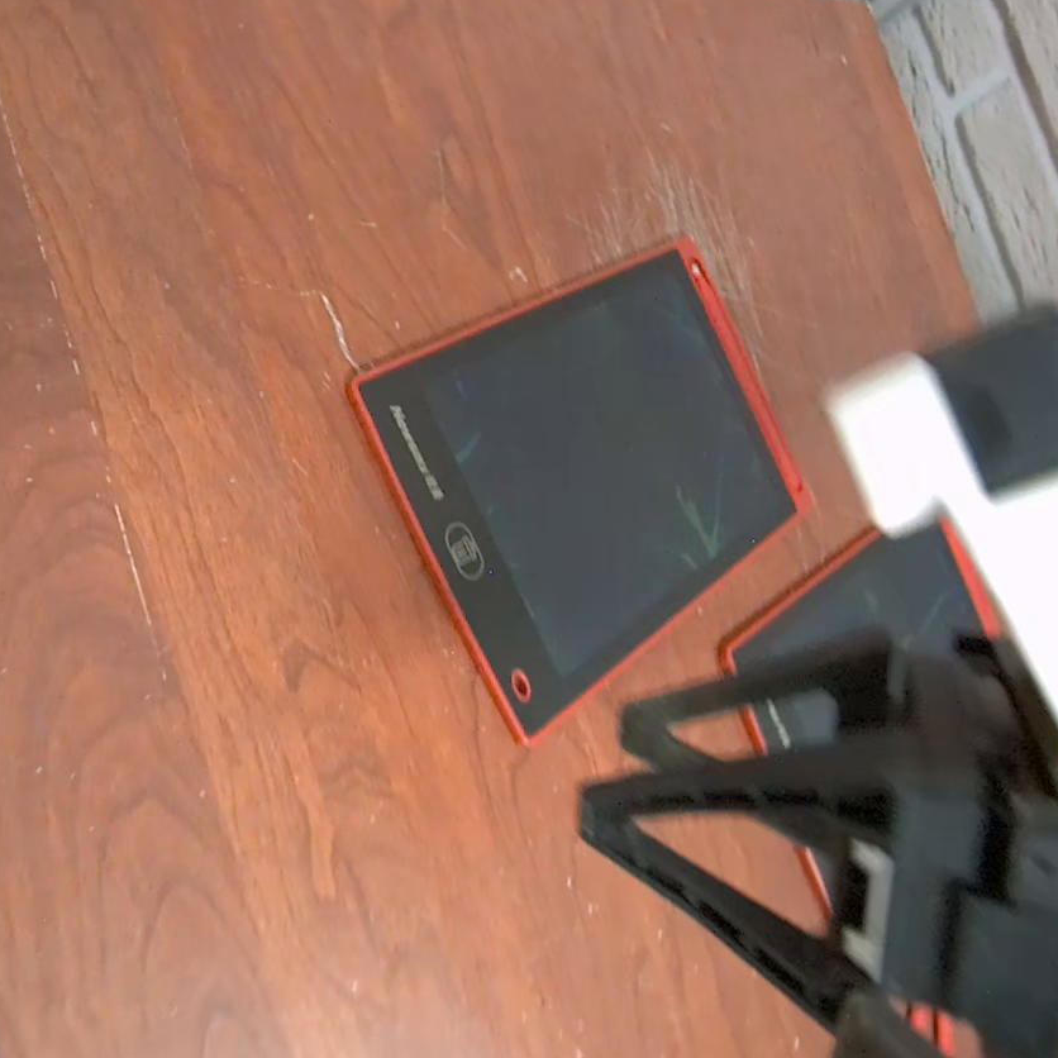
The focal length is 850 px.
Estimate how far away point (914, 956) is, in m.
0.170
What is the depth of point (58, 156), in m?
0.273
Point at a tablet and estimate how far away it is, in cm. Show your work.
Position in the image: (580, 451)
Edges: (518, 308), (662, 628)
Span in the image = √((662 - 518)² + (628 - 308)²) = 351 px
Physical span ≈ 14.0 cm
Distance = focal length × physical span / span in the image = 850 × 14.0 / 351 = 33.9 cm
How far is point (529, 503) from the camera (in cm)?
33.9
